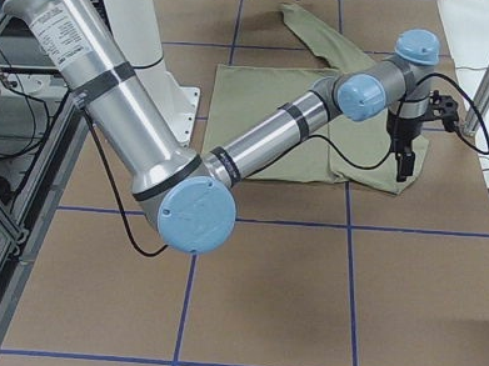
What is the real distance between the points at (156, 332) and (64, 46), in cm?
67.0
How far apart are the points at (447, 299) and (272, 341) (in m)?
0.438
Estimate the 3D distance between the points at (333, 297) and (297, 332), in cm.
12.9
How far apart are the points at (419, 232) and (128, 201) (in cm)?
79.9
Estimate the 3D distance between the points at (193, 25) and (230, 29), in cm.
14.8
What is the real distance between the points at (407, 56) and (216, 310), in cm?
67.4
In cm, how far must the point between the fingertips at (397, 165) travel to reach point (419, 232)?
24.8
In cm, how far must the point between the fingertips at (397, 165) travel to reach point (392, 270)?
26.7
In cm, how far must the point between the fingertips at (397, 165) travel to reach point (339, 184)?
27.0
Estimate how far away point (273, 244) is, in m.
1.206
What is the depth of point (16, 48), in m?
3.187
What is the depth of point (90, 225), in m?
1.239
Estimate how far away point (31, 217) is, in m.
2.291
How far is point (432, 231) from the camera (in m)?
1.232
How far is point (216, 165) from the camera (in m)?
0.827
